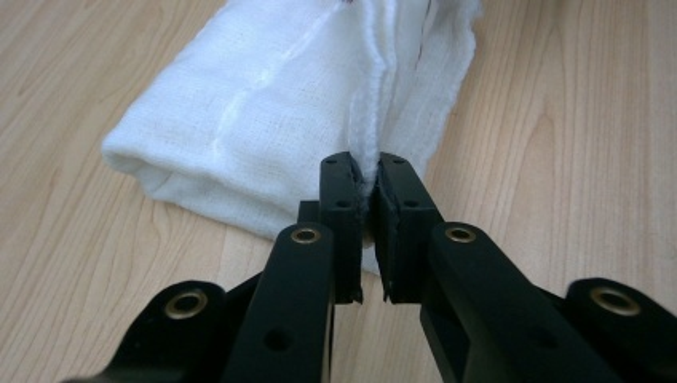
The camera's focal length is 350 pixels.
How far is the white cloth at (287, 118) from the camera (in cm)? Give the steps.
Physical span ≈ 13.5 cm
Endpoints: (123, 118), (444, 118)
Span in pixels = 444 - 123 = 321 px
Depth = focal length * physical span / span in pixels = 350 * 13.5 / 321 = 14.7 cm
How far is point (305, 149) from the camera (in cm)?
12.7
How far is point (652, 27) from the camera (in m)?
0.160
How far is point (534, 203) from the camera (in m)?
0.137
